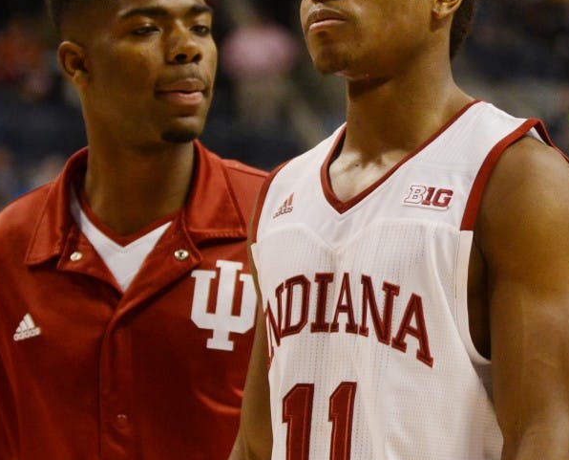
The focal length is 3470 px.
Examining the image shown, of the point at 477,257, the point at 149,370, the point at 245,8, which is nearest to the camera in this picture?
the point at 477,257

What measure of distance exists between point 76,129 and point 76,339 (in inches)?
962

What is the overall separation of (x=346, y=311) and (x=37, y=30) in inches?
1255

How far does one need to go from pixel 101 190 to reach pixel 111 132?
275 millimetres

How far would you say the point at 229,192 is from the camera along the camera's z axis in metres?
8.57

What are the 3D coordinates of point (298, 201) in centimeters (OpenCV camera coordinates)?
(3, -6, 677)

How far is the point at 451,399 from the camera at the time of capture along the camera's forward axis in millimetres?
6054

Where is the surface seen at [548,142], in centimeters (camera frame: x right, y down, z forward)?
(47, -16, 618)

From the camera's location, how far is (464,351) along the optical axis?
19.9 ft

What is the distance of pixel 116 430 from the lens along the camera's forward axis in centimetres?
819

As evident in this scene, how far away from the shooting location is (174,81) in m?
8.22

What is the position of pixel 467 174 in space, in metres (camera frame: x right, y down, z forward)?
(0.32, -0.10, 6.11)

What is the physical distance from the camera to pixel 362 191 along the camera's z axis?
6.44 metres

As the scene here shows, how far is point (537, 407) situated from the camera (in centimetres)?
581

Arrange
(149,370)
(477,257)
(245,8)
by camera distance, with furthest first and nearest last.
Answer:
(245,8) → (149,370) → (477,257)

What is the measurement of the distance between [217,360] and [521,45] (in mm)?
30353

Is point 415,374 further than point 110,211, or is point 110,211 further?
point 110,211

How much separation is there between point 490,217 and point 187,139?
2412mm

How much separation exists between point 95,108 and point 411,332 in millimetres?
2551

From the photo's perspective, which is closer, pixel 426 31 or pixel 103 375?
pixel 426 31

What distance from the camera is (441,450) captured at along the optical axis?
607 cm

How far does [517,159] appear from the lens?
602 centimetres
